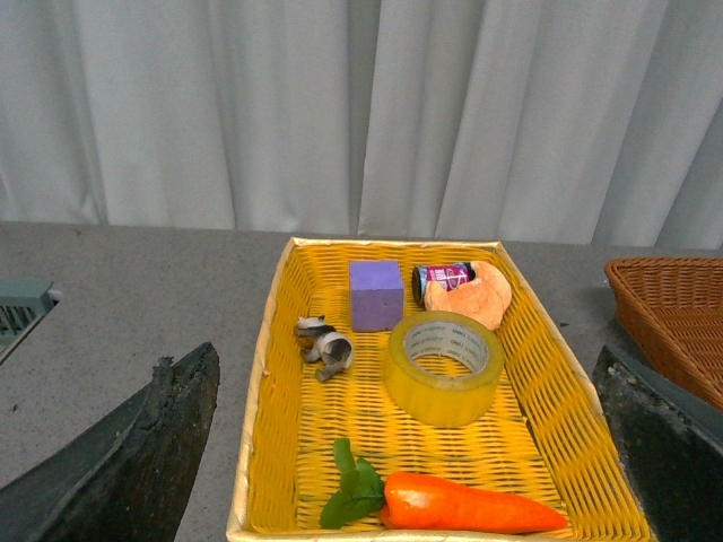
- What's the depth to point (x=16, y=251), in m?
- 0.650 meters
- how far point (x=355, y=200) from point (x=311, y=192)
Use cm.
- 7.1 centimeters
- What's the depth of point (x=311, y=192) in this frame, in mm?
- 689 millimeters
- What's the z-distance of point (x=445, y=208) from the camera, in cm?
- 69.6 centimeters
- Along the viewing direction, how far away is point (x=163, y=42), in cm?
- 56.6 centimeters
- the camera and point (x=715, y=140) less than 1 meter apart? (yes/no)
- Yes
